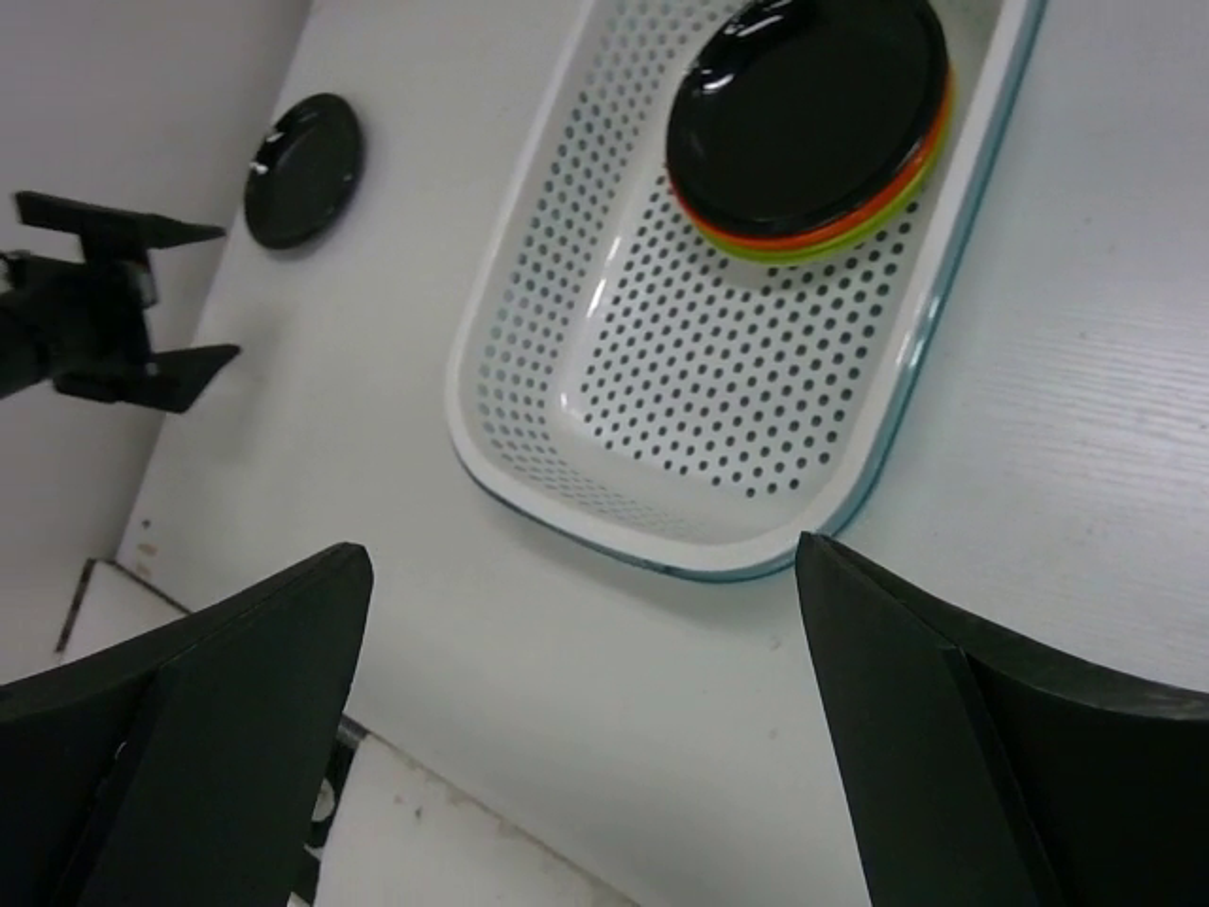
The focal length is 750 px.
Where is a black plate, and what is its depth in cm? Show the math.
Position in the image: (807, 102)
Endpoints: (671, 119), (934, 119)
Span in the image = 934 - 671 = 263 px
True span: about 14.1 cm
Depth = focal length * true span / span in the image = 750 * 14.1 / 263 = 40.2 cm
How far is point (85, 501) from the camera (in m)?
0.720
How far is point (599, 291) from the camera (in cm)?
47.0
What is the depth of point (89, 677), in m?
0.081
